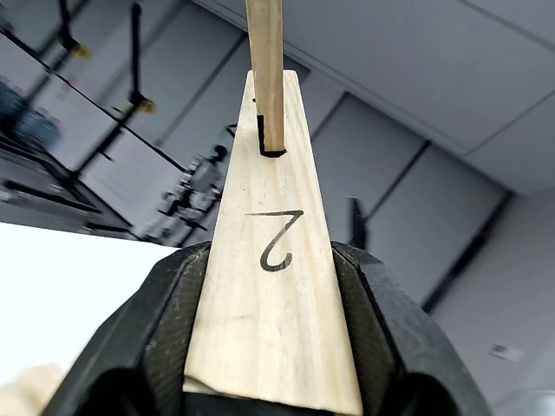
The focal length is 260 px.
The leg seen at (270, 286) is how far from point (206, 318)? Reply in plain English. Roughly 0.021 meters in a straight line.
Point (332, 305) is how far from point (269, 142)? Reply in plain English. Roughly 0.079 meters in a straight line.
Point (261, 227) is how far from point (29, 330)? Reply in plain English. Roughly 0.379 meters in a straight line.
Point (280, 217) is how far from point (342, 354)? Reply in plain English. Roughly 0.052 meters in a straight line.
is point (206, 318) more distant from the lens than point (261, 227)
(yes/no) no
